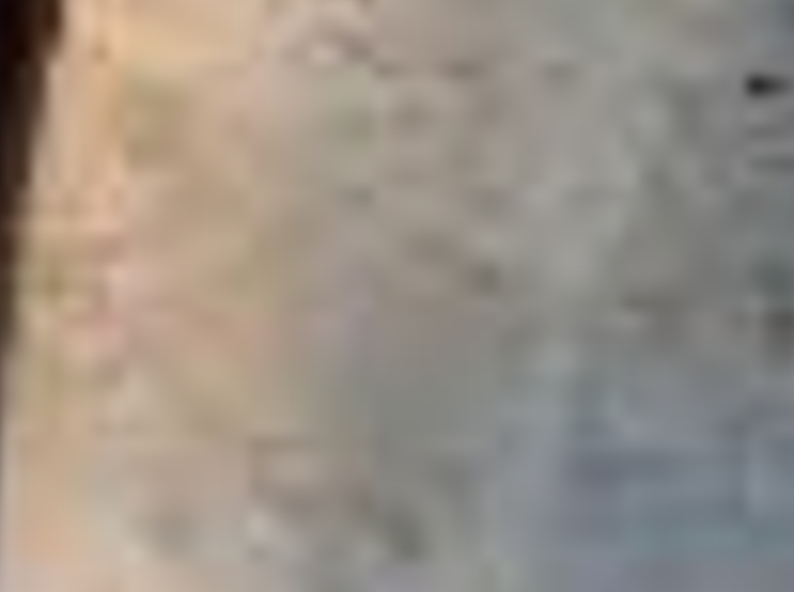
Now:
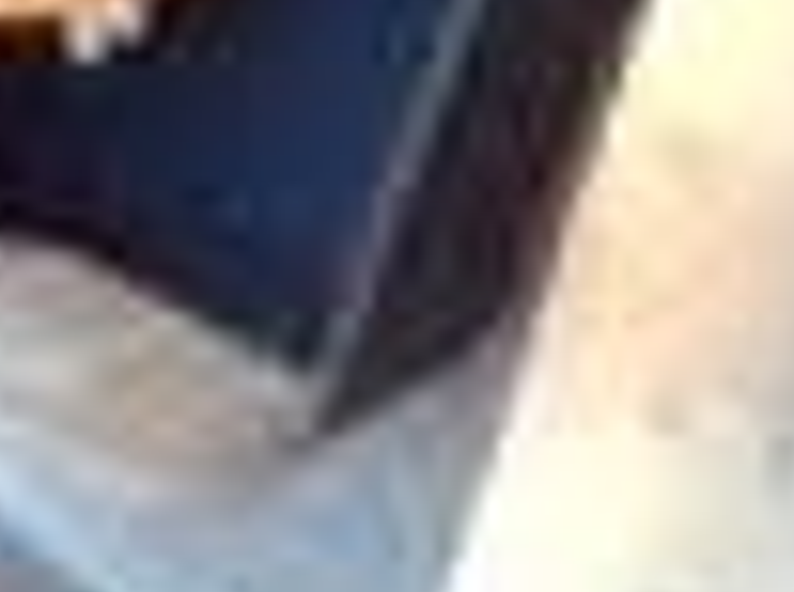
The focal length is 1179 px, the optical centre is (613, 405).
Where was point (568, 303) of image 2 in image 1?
[33, 366]
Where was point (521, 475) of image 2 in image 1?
out of view
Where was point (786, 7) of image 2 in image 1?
out of view
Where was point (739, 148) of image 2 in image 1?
[213, 123]
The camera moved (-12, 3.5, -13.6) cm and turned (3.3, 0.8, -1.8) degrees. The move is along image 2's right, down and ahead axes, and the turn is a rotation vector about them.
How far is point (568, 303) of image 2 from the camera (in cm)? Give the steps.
In image 1: (33, 366)
Lens distortion: too large to triangulate
Depth ≈ 38.6 cm
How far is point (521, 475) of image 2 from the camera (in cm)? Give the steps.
In image 1: out of view, so can't triangulate
Depth ≈ 40.3 cm
